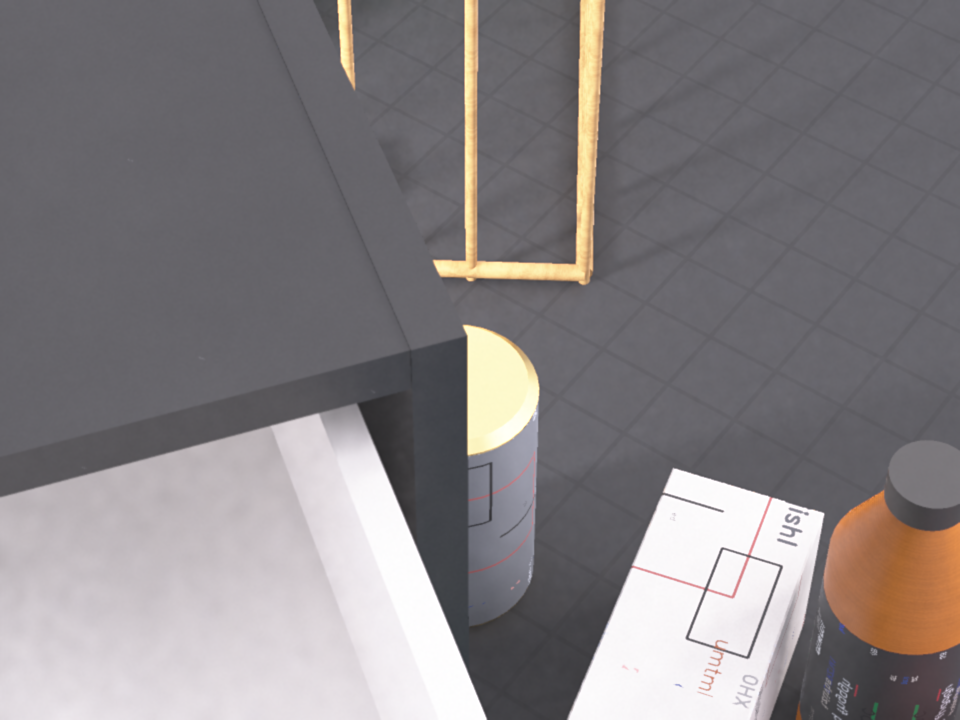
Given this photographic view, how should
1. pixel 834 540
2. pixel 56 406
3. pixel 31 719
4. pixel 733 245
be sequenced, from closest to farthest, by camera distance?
pixel 56 406 < pixel 31 719 < pixel 834 540 < pixel 733 245

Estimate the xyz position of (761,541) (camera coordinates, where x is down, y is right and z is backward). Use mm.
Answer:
(70, 108, -899)

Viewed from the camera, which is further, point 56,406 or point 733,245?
point 733,245

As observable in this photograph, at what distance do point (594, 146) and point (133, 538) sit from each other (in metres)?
0.534

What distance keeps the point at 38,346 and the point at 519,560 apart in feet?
1.705

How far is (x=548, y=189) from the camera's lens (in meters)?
1.132

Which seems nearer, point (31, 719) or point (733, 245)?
point (31, 719)

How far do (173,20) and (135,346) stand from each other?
0.094 m

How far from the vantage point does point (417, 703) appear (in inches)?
17.35

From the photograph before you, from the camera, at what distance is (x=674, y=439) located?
1.031 metres

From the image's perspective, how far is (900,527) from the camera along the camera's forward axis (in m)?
0.815

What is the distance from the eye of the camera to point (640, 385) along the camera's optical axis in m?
1.051

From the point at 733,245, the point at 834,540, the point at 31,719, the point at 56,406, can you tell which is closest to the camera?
the point at 56,406

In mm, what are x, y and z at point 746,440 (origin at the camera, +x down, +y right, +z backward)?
(36, 118, -1030)

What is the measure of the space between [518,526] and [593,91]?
0.198 meters

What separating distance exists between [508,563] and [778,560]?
0.370 ft

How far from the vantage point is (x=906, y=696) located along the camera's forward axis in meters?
0.859

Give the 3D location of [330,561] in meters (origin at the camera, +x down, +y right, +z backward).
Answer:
(0.044, -0.032, -0.506)

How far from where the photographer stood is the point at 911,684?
853 mm

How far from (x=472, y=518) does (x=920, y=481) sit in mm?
185

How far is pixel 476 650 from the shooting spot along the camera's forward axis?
95.8 cm

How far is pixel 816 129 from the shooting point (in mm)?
1160

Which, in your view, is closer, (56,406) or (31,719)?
(56,406)
